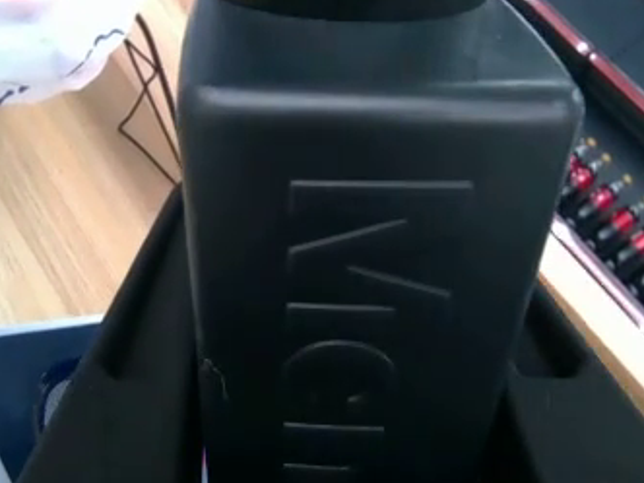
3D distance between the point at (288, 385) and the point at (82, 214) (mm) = 264
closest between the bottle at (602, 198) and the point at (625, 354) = point at (625, 354)
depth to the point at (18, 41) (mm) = 221
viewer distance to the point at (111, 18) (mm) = 261
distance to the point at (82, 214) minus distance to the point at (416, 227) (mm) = 246
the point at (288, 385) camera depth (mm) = 73
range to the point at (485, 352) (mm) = 71
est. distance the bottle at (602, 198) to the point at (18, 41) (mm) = 1922
